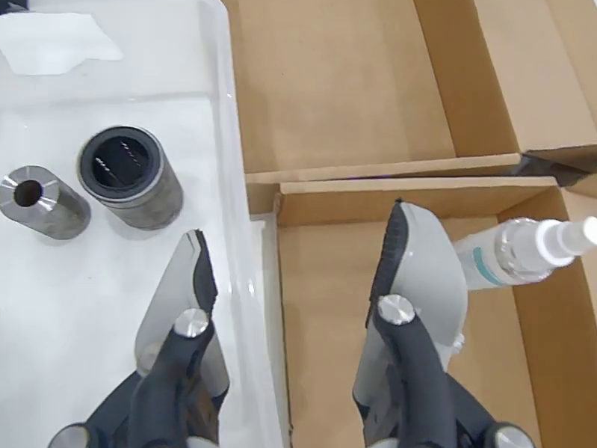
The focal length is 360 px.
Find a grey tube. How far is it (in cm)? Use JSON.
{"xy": [41, 202], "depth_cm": 21.9}
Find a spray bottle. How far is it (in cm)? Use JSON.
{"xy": [516, 251], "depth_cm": 20.3}
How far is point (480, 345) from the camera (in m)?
0.290
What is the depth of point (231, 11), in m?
0.329
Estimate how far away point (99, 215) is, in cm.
27.2
